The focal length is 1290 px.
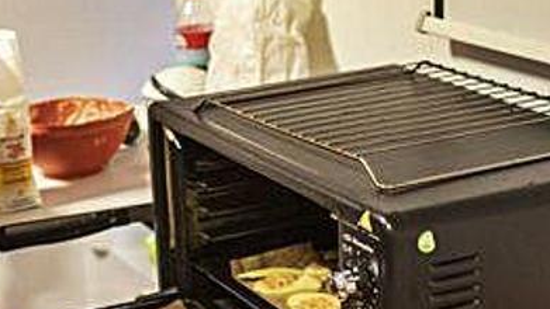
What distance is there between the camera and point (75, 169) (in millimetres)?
2034

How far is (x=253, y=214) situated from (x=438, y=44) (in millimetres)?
350

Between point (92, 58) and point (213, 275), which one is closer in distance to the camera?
point (213, 275)

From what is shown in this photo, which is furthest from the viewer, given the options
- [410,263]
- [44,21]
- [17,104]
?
[44,21]

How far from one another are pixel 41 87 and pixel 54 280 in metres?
0.51

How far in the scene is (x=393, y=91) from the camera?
1419 millimetres

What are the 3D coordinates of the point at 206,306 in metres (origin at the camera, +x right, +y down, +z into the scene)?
(-0.07, 0.16, 1.39)

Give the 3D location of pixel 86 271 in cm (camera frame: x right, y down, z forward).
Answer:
(-41, 25, 279)

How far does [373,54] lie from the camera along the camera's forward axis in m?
1.78

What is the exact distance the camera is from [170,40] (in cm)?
309

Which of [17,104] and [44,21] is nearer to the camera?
[17,104]

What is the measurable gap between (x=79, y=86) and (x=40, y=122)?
0.95 meters

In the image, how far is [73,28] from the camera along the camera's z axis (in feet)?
9.92

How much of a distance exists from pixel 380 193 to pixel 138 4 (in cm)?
208

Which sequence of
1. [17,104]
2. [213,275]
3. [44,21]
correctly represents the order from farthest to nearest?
1. [44,21]
2. [17,104]
3. [213,275]

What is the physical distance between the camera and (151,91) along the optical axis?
6.87 ft

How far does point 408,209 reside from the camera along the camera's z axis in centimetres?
102

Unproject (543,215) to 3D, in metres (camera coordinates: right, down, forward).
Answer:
(0.22, 0.05, 1.07)

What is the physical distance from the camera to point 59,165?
2.02m

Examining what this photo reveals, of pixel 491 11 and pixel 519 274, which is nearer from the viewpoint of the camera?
pixel 519 274

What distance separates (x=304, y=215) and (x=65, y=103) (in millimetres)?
813

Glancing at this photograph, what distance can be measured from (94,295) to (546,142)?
168 centimetres

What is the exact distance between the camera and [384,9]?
68.0 inches
